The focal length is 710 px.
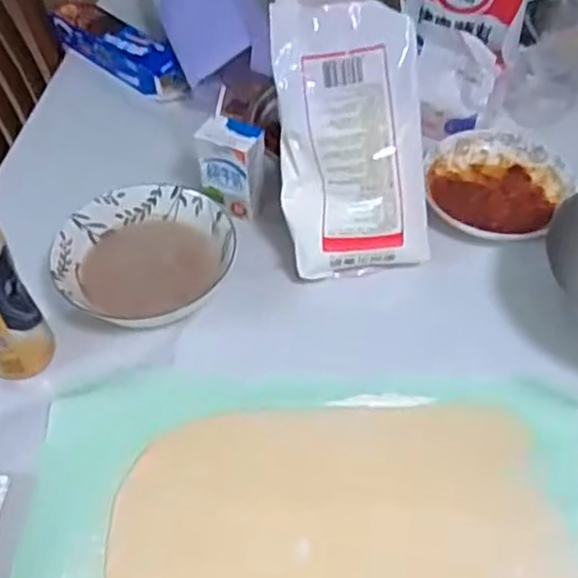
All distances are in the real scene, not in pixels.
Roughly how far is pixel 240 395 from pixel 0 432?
217 millimetres

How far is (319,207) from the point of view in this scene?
0.701 m

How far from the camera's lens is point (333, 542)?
56.5 centimetres

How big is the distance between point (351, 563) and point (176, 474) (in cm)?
16.0

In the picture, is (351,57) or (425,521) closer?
(425,521)

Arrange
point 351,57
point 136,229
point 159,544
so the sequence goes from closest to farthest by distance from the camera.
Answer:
point 159,544, point 351,57, point 136,229

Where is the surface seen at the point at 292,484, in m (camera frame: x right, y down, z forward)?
(0.003, 0.163, 0.587)

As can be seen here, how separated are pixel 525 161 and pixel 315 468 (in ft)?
1.471

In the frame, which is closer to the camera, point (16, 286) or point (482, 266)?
point (16, 286)

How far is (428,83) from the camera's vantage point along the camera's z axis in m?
0.834

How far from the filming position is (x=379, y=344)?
71.5 centimetres

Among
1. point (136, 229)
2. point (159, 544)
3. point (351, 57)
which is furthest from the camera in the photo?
point (136, 229)

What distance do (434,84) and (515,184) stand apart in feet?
0.505

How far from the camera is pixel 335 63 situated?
0.675 m

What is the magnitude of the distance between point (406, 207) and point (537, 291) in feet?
0.525

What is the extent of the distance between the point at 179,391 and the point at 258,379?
0.078 meters

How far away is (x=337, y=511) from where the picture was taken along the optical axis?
0.578 m

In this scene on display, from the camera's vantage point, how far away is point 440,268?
74.0cm

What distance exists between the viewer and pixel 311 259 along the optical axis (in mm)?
707

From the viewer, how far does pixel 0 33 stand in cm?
104.8

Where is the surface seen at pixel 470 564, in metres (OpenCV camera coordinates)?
(0.144, 0.218, 0.553)

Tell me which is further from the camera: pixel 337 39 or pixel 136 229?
pixel 136 229

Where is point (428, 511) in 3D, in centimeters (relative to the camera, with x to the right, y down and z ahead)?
(11.5, 18.4, 57.8)
